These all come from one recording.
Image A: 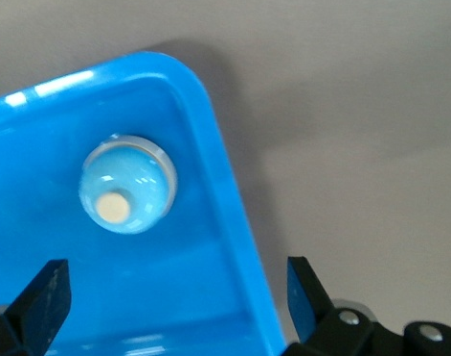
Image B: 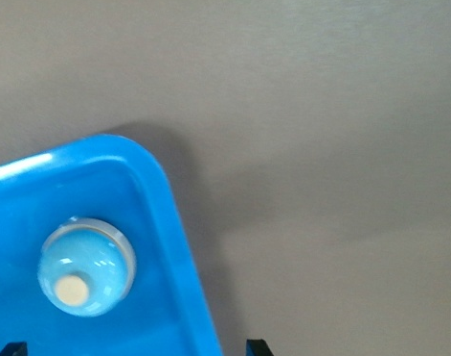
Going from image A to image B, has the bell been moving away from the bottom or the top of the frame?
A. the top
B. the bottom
A.

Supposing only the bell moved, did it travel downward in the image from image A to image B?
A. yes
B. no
A.

